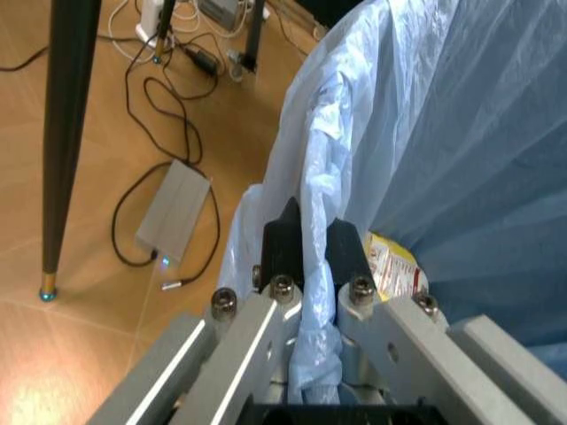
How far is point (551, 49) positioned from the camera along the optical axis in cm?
15.4

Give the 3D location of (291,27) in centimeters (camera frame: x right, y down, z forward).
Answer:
(5.6, -88.4, 179.9)

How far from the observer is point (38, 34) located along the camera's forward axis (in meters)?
0.940

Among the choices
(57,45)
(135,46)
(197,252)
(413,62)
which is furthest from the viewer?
(135,46)

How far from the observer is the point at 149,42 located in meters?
1.120

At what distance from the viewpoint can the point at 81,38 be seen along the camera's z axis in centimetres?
34.2

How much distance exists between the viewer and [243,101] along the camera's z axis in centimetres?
129.3

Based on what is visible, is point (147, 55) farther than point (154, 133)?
Yes

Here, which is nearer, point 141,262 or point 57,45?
point 57,45

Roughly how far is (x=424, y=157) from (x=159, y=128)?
39.04 inches

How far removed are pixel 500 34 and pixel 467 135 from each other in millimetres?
47

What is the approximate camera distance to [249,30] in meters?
1.318

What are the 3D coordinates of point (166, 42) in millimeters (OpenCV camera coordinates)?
(-479, -535, 1187)

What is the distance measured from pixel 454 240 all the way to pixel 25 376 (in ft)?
2.655

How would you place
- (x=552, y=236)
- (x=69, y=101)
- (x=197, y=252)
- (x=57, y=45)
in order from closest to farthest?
(x=552, y=236) → (x=57, y=45) → (x=69, y=101) → (x=197, y=252)

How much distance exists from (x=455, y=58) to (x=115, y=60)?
3.872 feet

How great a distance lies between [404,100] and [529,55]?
0.066m

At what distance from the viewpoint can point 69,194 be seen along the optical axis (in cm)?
49.2

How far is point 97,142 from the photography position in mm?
882

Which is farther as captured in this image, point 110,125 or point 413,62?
point 110,125

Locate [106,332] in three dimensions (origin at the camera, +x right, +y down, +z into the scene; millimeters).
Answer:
(-429, 216, 699)

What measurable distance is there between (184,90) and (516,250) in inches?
45.88

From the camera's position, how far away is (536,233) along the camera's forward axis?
0.183 meters
